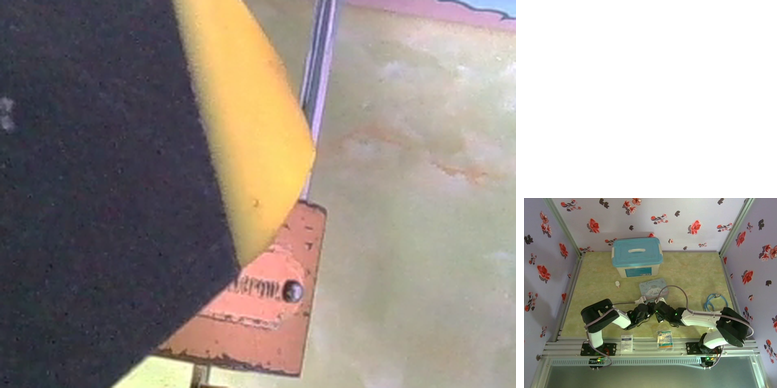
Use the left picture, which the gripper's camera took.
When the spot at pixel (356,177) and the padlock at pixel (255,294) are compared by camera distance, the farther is the spot at pixel (356,177).
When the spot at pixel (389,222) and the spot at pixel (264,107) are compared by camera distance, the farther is the spot at pixel (389,222).
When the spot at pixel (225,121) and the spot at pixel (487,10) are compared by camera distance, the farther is the spot at pixel (487,10).
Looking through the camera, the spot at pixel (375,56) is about 15 cm away.
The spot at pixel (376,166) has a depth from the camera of 14 cm.
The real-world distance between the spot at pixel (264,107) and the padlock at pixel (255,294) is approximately 3 cm.
